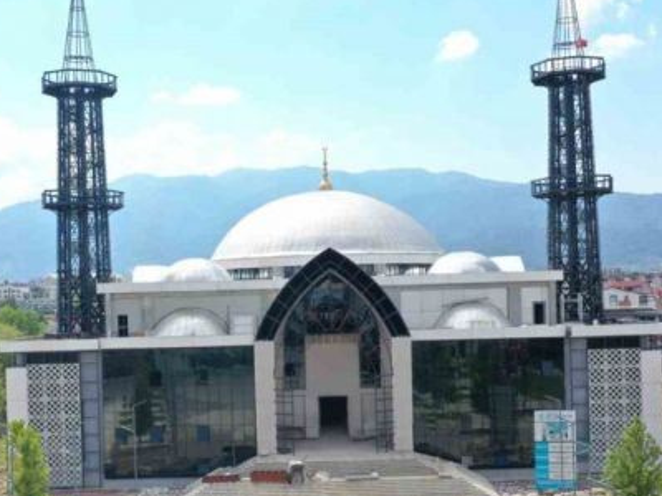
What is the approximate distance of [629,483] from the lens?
33.5 m

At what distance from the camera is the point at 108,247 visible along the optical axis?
60.0 m

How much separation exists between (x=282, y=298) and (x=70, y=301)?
63.7 feet

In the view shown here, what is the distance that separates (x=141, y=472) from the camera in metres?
45.5

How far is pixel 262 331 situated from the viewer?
45181 mm

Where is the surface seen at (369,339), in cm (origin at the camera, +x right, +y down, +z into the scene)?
(182, 431, 4692)

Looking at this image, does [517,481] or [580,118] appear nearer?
[517,481]

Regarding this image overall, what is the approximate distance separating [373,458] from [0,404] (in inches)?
1411

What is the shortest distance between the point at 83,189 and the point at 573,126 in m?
29.9

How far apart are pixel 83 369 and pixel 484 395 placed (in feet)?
59.8

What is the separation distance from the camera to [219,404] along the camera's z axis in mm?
45618

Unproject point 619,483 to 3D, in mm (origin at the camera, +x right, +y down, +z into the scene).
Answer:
(9665, 7896, 33643)

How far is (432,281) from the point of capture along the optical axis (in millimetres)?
49375

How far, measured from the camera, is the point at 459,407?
45383 millimetres

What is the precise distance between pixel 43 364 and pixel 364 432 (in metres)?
15.3

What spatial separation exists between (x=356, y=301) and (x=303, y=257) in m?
8.72

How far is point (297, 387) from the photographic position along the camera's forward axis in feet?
157

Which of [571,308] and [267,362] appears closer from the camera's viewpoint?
[267,362]

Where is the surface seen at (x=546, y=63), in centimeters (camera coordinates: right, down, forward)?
(1341, -1146, 6223)

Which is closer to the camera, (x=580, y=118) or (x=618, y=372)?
(x=618, y=372)

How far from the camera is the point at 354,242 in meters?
55.5
